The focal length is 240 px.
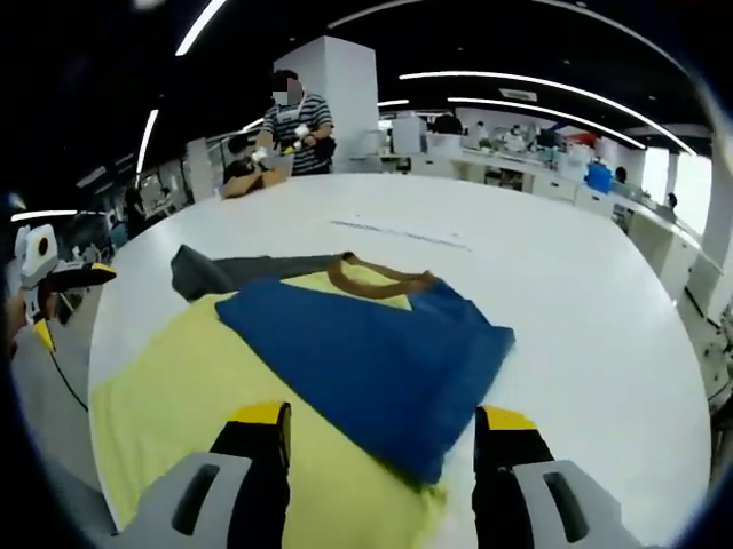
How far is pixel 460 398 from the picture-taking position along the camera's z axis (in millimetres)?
146

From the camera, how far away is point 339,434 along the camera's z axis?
135 mm

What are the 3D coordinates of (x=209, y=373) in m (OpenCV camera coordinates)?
(-0.150, 0.071, 0.168)

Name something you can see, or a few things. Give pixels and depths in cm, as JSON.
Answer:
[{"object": "blue sleeve", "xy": [367, 355], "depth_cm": 18.5}, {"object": "striped shirt", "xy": [293, 119], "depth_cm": 119.3}, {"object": "cardboard box", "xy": [253, 181], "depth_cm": 101.0}, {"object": "thin pale strip", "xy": [402, 233], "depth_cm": 40.4}]

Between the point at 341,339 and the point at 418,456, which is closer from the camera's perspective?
the point at 418,456

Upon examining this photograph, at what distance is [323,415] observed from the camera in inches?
5.74

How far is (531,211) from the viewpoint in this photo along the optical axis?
0.52m

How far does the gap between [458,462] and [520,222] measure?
49.2cm

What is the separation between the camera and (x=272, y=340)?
0.20 meters

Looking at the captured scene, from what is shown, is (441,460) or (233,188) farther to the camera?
(233,188)

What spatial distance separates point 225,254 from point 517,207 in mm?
699

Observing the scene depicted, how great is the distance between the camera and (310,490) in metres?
0.10

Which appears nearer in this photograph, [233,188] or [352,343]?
[352,343]

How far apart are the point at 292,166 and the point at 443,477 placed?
1.65 meters

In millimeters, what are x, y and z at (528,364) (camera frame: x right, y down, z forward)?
(126, 60, 171)

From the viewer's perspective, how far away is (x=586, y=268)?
0.29 meters

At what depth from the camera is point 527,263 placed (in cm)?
30.4

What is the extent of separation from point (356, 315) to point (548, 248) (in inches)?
13.77
